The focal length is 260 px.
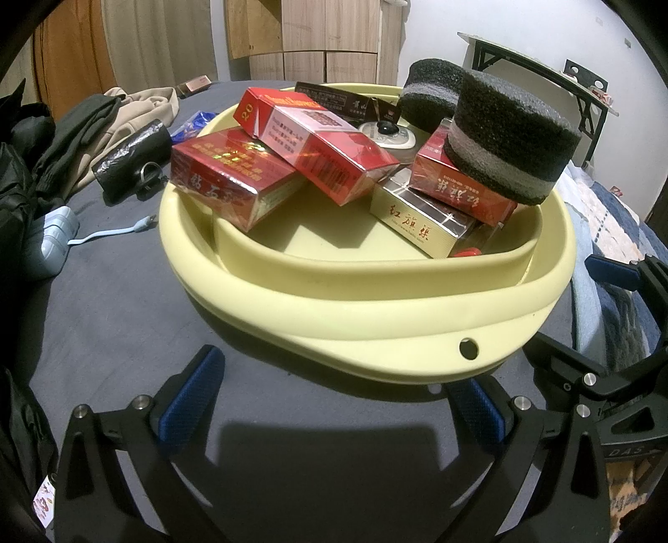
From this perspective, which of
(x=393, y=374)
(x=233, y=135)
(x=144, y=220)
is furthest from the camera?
(x=144, y=220)

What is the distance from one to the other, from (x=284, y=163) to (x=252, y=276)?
5.7cm

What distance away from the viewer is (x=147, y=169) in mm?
174

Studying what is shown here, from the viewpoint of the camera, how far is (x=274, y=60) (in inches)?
51.16

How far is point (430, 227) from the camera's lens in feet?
0.427

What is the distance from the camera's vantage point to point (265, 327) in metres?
0.073

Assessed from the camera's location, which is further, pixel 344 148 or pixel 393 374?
pixel 344 148

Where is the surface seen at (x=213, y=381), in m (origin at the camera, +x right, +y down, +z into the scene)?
(-0.051, 0.045, 0.096)

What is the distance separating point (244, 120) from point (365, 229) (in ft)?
0.315

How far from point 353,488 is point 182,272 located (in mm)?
109

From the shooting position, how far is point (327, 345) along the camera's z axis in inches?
2.74

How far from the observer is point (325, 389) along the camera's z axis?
106 mm

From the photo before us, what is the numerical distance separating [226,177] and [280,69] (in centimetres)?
188.6

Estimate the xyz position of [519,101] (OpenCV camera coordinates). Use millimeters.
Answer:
(76, -72, 67)

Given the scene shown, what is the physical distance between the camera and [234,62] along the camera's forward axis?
1.293 metres

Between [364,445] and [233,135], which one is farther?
[233,135]

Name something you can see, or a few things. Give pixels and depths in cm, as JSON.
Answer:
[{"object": "black pouch", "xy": [130, 159], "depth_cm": 16.0}, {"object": "gold pack", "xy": [418, 222], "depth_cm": 13.5}, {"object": "small white gadget", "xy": [388, 134], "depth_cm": 15.6}, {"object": "pale yellow basin", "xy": [376, 318], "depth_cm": 7.1}]

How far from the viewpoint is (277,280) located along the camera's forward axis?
0.327ft
